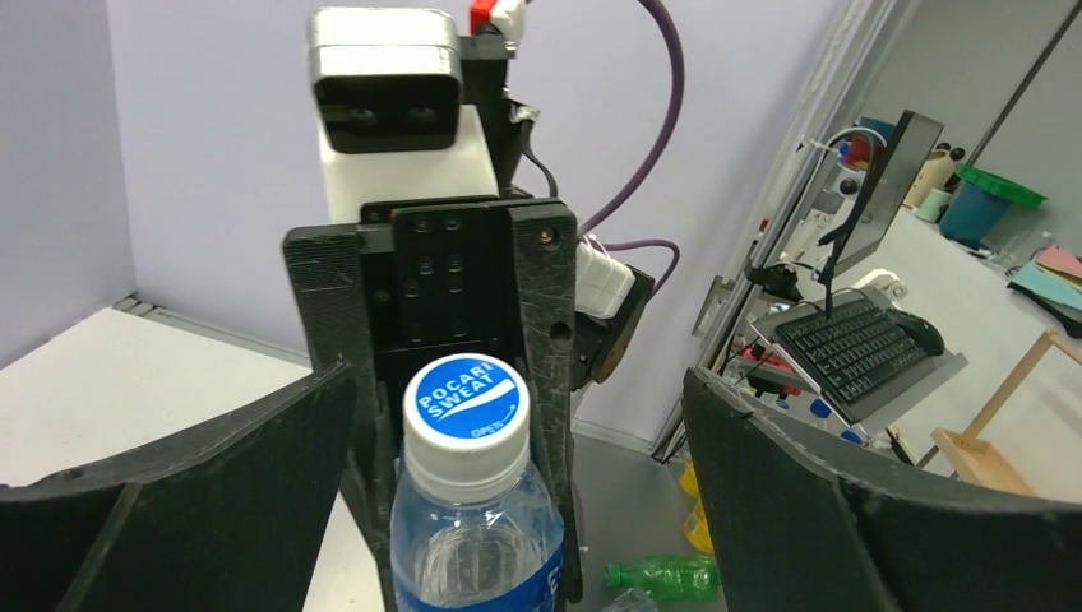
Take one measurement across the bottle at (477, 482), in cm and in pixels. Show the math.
True size ≈ 3.7 cm
Endpoints: (400, 482), (542, 482)
Size in pixels = 542 − 400 = 142 px
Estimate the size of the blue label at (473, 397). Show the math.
True size ≈ 2.4 cm
Endpoints: (416, 397), (521, 397)
Size in pixels = 521 − 416 = 105 px
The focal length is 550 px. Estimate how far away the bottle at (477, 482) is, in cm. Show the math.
Distance from the camera = focal length × true size ÷ size in pixels = 550 × 3.7 ÷ 142 = 14.3 cm
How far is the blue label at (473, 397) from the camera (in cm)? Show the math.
Distance from the camera = focal length × true size ÷ size in pixels = 550 × 2.4 ÷ 105 = 12.6 cm
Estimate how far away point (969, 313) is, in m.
2.51
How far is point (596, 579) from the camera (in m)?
0.78
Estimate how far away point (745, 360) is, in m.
1.44
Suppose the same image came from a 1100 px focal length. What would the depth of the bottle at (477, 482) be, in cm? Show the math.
Distance from the camera = focal length × true size ÷ size in pixels = 1100 × 3.7 ÷ 142 = 28.7 cm
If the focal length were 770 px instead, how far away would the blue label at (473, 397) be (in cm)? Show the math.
Distance from the camera = focal length × true size ÷ size in pixels = 770 × 2.4 ÷ 105 = 17.6 cm
